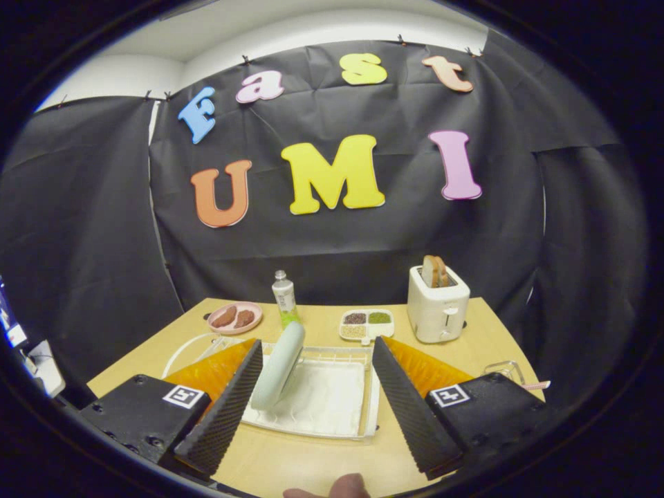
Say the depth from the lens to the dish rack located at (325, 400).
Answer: Roughly 34.5 centimetres.
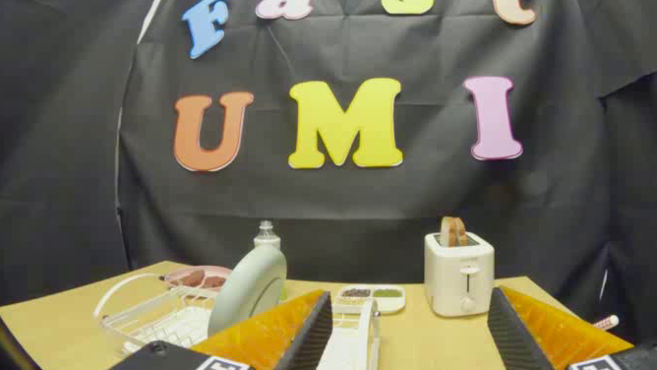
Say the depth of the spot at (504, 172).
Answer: Roughly 84.0 centimetres.
